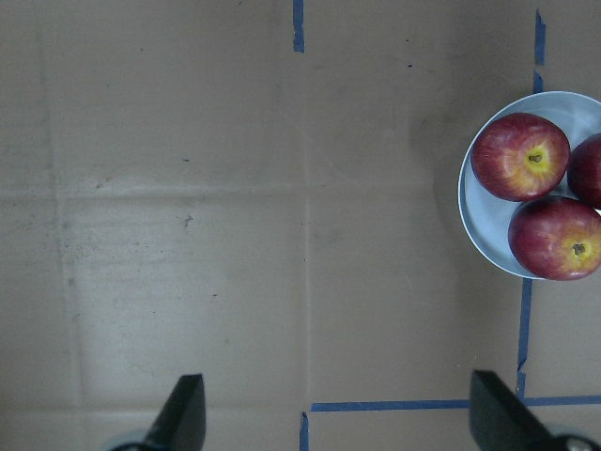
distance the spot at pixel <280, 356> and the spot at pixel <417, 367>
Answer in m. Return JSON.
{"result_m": 0.147}
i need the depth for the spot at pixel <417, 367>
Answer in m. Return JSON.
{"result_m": 0.464}
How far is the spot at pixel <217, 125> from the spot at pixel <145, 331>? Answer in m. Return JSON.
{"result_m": 0.226}
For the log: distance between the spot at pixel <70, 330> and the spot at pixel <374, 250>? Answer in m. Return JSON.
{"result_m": 0.326}
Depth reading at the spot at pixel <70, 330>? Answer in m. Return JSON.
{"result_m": 0.452}
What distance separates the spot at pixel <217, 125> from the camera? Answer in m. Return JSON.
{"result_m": 0.426}
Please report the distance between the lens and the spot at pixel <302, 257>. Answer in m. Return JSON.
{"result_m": 0.446}
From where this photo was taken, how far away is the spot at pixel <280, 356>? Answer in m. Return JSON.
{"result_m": 0.460}
